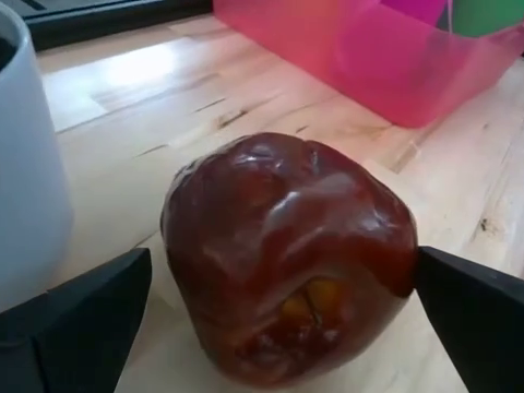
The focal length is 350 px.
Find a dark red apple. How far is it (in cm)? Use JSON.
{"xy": [292, 257], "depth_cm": 8.2}
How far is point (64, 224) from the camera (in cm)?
12.2
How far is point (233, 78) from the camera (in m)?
0.268
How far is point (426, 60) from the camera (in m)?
0.214
